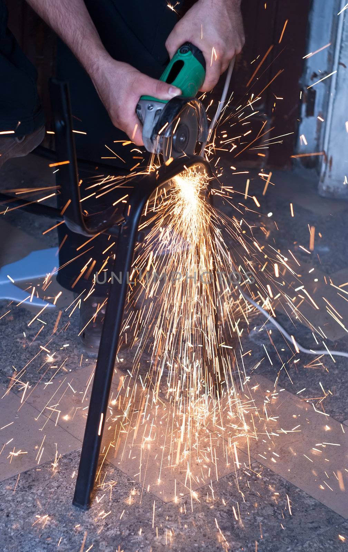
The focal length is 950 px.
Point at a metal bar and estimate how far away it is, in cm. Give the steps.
Position in the image: (105, 369)
Endpoints: (81, 506), (136, 217)
Apparent size = sqrt((136 - 81)^2 + (506 - 217)^2) = 294 px
Real size: about 50.7 cm
Depth = focal length * real size / apparent size = 950 * 50.7 / 294 = 163.8 cm
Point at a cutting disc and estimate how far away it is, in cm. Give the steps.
Position in the image: (181, 135)
Endpoints: (166, 160), (193, 107)
Apparent size = sqrt((193 - 166)^2 + (160 - 107)^2) = 59 px
Real size: about 10.8 cm
Depth = focal length * real size / apparent size = 950 * 10.8 / 59 = 173.9 cm
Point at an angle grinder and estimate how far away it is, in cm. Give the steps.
Position in the image: (177, 111)
Endpoints: (164, 160), (193, 44)
Apparent size = sqrt((193 - 164)^2 + (160 - 44)^2) = 120 px
Real size: about 21.8 cm
Depth = focal length * real size / apparent size = 950 * 21.8 / 120 = 172.6 cm
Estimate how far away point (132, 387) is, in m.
2.036
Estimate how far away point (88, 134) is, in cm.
212.2
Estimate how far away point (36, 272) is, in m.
2.497
